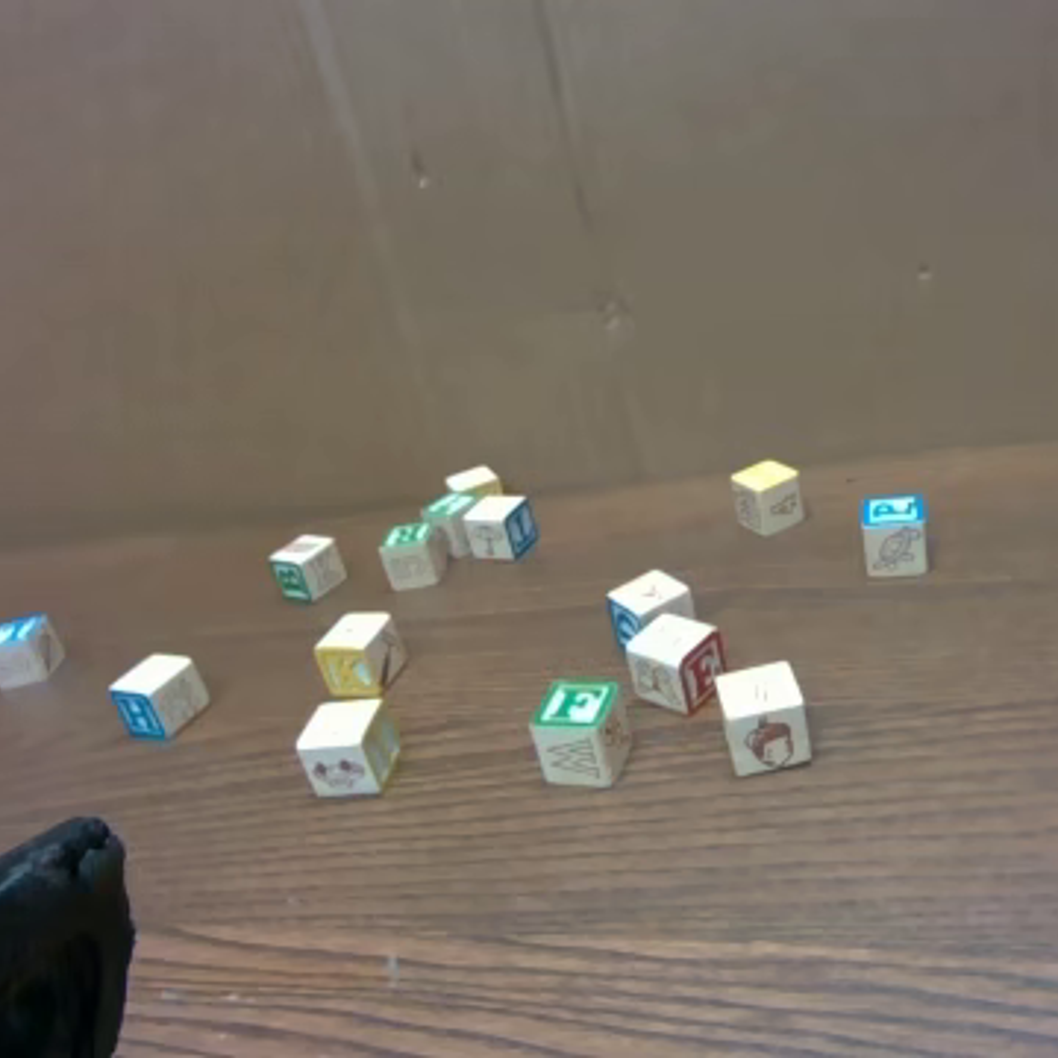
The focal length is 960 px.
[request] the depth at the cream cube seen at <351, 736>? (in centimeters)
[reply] 40.3 centimeters
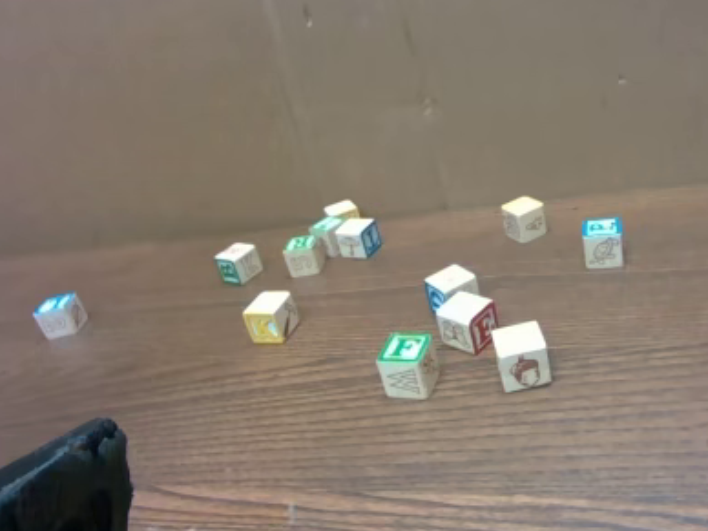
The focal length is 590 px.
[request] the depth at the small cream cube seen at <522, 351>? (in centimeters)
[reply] 36.3 centimeters
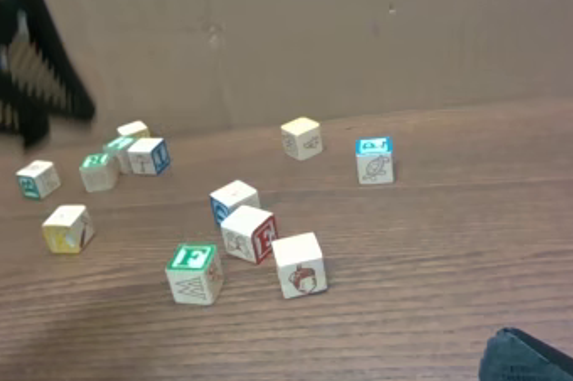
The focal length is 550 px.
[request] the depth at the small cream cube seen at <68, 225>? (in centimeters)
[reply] 47.1 centimeters
